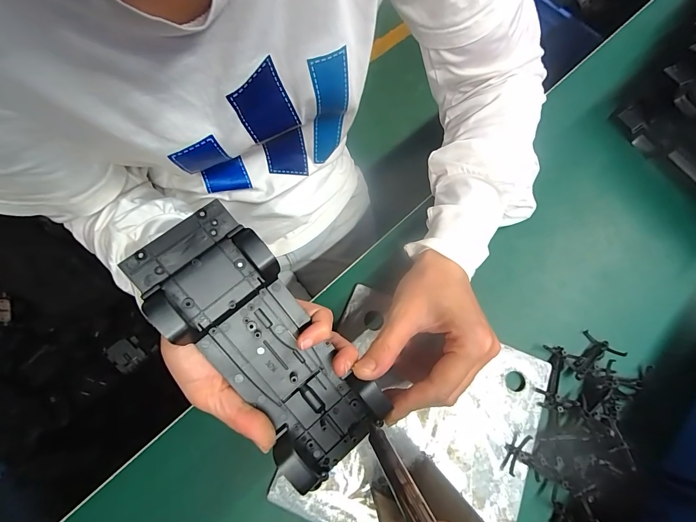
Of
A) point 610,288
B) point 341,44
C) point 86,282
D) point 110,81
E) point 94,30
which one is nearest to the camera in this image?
point 94,30

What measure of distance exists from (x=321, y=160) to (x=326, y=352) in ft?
0.730

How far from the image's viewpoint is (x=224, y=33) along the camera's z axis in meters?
0.209

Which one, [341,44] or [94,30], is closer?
[94,30]

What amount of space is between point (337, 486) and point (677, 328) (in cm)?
36.6

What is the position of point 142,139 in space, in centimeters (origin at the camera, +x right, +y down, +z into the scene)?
(-14.5, -8.5, 23.6)

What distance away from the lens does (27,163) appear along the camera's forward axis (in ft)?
0.768

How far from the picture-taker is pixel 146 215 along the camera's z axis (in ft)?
0.928

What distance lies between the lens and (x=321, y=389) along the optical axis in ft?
0.778

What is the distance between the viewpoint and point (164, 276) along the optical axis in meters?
0.212

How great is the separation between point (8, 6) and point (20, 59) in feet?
0.076

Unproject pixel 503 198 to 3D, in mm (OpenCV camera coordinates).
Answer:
(143, -58, 307)

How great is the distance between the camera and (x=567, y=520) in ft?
0.896

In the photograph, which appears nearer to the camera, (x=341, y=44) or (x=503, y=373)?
(x=341, y=44)

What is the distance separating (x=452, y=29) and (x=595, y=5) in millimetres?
1407

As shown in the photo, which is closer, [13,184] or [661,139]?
[13,184]

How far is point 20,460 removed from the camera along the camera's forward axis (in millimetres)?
770

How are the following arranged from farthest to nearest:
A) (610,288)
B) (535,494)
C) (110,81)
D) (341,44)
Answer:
(610,288), (535,494), (341,44), (110,81)

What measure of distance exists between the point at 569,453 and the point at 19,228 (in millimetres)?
1047

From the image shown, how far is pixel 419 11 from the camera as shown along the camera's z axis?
278 mm

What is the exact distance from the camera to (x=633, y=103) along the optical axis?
385 millimetres

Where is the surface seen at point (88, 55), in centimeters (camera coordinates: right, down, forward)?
(-14.7, -11.6, 18.9)

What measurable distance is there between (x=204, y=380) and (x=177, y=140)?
0.172 m
